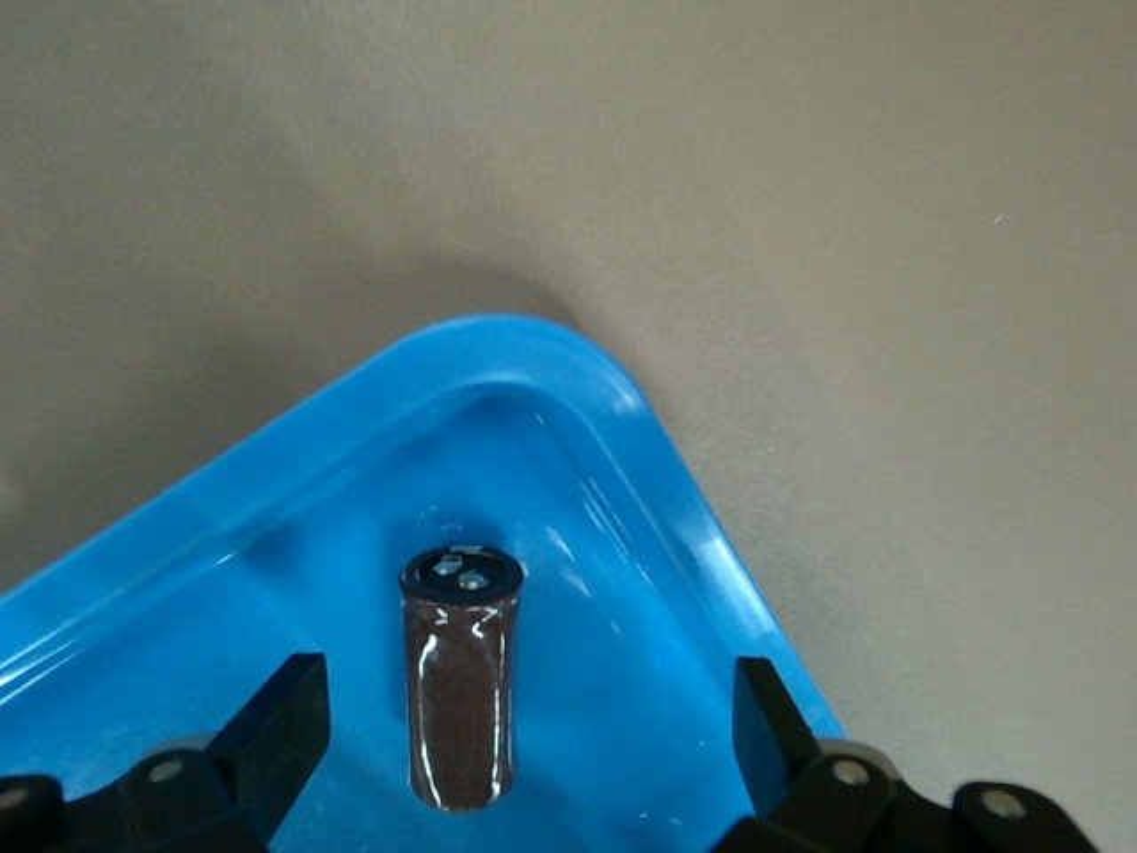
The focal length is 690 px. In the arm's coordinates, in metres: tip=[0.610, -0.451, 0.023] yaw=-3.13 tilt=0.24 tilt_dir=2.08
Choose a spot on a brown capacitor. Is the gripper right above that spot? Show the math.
Brown capacitor: at (459, 676)
Spot straight below the gripper: (524, 627)
Gap right in the picture ~ -0.017 m
Gap up in the picture ~ 0.005 m (measured in the arm's xy plane; from this camera angle, the point appears below the landing spot)
Picture right, in the arm's axes = (cos(yaw), sin(yaw)) = (cos(-3.13), sin(-3.13)) = (-1.000, -0.012)
Picture up, in the arm's axes = (-sin(yaw), cos(yaw)) = (0.012, -1.000)
Move = gap right * picture right + gap up * picture up = -0.017 * (-1.000, -0.012) + 0.005 * (0.012, -1.000) = (0.017, -0.005) m
Target = tip + move = (0.610, -0.451) + (0.017, -0.005) = (0.627, -0.456) m
Distance to move = sqrt(0.017**2 + (-0.005)**2) = 0.018 m
Lined up (within 0.02 m)? 0.018 < 0.02, so yes
